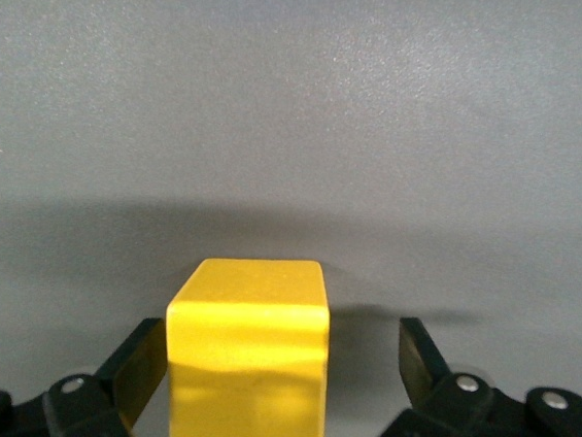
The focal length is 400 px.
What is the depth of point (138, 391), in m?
0.13
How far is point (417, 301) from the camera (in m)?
0.18
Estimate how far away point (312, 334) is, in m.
0.12
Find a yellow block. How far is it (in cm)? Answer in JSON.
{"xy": [248, 321], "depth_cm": 11.6}
